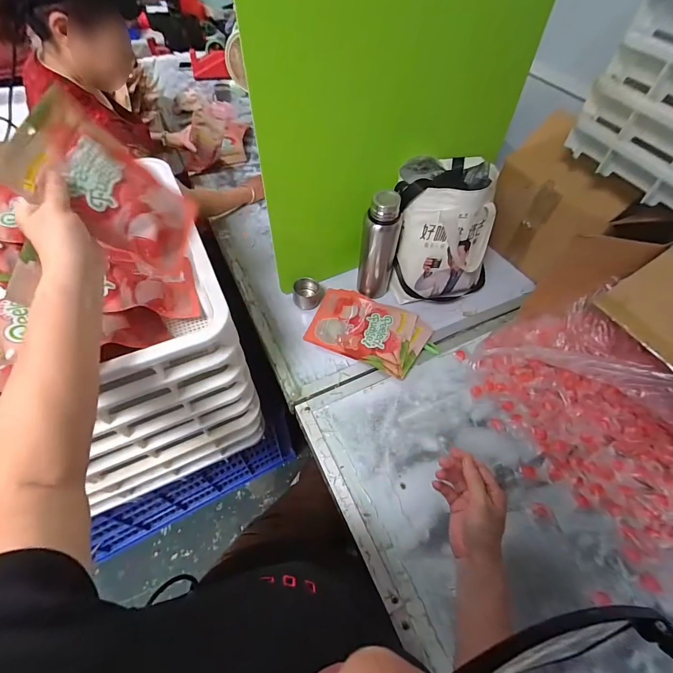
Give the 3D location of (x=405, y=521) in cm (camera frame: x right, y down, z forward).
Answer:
(11.5, 30.5, 56.1)

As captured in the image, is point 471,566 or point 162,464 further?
point 162,464

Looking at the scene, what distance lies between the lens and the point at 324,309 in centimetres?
79.8

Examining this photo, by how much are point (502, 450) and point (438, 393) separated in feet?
0.495

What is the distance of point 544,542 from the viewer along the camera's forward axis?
1.776 feet

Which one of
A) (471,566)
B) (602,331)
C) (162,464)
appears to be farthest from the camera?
(162,464)

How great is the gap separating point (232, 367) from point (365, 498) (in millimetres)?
315

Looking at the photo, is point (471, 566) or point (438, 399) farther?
point (438, 399)

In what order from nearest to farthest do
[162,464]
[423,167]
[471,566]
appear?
[471,566]
[162,464]
[423,167]

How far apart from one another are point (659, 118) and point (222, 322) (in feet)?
2.358

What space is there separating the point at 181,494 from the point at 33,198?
2.921 feet

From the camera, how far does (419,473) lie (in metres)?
0.599

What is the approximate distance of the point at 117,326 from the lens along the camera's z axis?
458mm

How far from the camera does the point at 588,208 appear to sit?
2.349 feet

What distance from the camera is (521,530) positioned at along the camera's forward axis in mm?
550

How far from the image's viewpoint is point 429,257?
0.726 m

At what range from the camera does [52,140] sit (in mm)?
404

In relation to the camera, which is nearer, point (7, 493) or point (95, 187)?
point (7, 493)

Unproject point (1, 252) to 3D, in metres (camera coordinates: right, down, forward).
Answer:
(-0.440, -0.110, 0.447)

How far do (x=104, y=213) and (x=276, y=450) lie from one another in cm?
87.7

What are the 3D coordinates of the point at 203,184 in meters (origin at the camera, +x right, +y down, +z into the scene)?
(-0.435, -0.499, 1.114)

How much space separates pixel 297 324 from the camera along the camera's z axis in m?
0.788

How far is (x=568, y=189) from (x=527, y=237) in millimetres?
129
